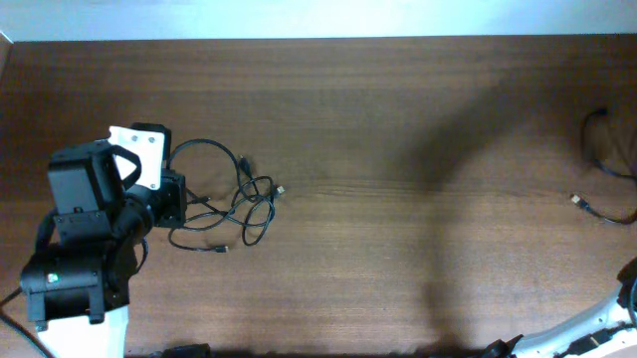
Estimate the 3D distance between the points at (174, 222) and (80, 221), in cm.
14.4
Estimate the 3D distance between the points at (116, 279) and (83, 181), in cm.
9.8
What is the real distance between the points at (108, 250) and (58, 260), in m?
0.042
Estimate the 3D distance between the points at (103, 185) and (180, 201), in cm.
12.1
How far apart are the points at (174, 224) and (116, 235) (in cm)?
12.8
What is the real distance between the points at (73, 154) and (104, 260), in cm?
11.6
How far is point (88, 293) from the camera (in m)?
0.394
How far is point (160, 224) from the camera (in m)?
0.577
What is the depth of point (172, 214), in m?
0.570
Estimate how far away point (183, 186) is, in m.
0.564
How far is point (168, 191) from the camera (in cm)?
55.8
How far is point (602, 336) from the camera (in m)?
0.572
